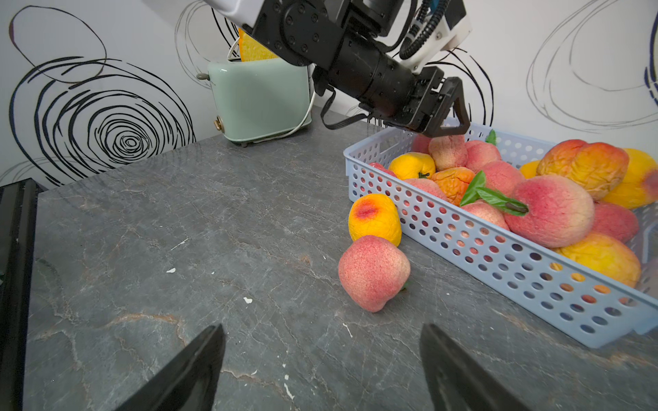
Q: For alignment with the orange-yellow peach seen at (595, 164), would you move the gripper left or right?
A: right
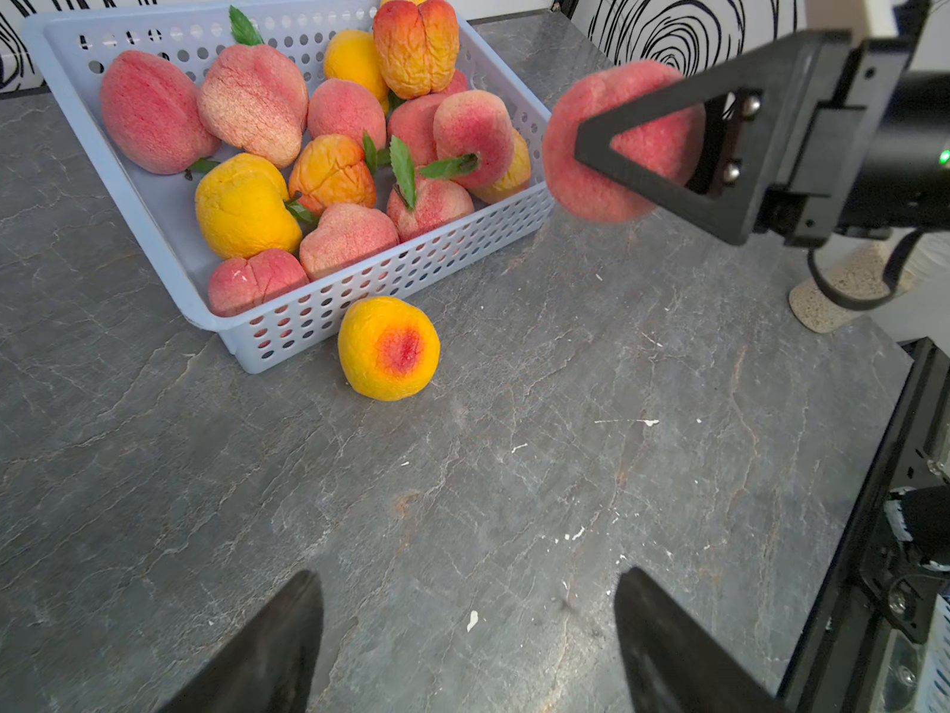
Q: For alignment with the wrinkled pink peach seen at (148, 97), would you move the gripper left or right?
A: left
